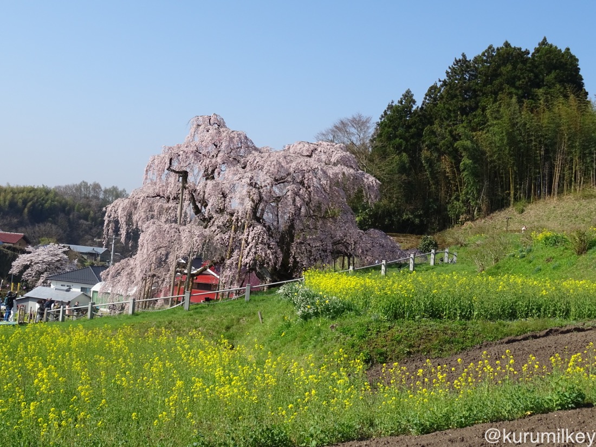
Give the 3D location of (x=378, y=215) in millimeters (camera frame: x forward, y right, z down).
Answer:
(38688, 5224, -528)

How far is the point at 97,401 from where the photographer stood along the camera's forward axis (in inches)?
281

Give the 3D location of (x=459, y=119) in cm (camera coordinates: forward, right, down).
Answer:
(3888, 1055, -679)

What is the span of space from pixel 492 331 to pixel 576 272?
7656 mm

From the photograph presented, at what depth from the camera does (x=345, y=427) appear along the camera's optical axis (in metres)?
5.71

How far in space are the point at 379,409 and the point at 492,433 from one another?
1347 mm

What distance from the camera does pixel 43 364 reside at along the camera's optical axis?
1019 cm

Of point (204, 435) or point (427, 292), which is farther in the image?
point (427, 292)

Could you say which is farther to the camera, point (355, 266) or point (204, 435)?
point (355, 266)

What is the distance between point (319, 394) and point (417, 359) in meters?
2.76

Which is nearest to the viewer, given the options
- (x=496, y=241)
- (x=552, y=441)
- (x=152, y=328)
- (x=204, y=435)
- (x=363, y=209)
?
(x=552, y=441)

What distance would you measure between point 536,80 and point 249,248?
27.1 metres

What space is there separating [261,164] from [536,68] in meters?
26.1

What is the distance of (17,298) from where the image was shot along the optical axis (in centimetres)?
4209

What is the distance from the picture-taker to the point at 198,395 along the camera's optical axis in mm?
7109

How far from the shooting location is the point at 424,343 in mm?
9727

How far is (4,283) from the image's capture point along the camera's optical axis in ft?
177

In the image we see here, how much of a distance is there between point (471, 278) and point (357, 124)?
2874 centimetres

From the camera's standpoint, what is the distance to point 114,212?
2233 cm

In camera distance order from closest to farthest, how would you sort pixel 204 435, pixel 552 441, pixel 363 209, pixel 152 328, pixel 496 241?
pixel 552 441
pixel 204 435
pixel 152 328
pixel 496 241
pixel 363 209

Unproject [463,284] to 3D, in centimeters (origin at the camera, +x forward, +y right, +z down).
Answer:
(1222, 339, 124)

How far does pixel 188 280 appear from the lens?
21062mm

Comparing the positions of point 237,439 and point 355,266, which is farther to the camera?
point 355,266
